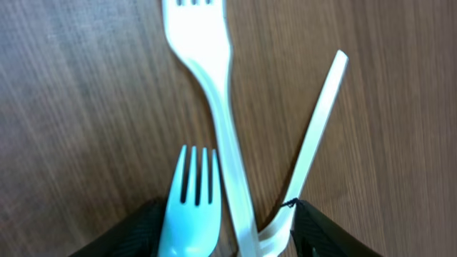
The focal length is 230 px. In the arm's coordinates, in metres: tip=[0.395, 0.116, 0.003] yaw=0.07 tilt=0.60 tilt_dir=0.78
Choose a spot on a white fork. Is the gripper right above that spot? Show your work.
White fork: pixel (194, 21)
Where the gripper would land: (215, 201)
Offset right in the picture ≈ -0.009 m
Offset up in the picture ≈ 0.079 m
Picture right, in the arm's axes = (cos(yaw), sin(yaw)) = (cos(0.07), sin(0.07)) = (0.998, 0.070)
Picture up, in the arm's axes = (-sin(yaw), cos(yaw)) = (-0.070, 0.998)
Move = offset right · picture right + offset up · picture up = -0.009 · (0.998, 0.070) + 0.079 · (-0.070, 0.998) = (-0.015, 0.078) m
Goal = tip + move = (0.395, 0.116) + (-0.015, 0.078) = (0.380, 0.194) m
Length of the move = √((-0.015)² + 0.078²) = 0.079 m
Lined up (within 0.02 m)? 0.079 ≥ 0.02, so no
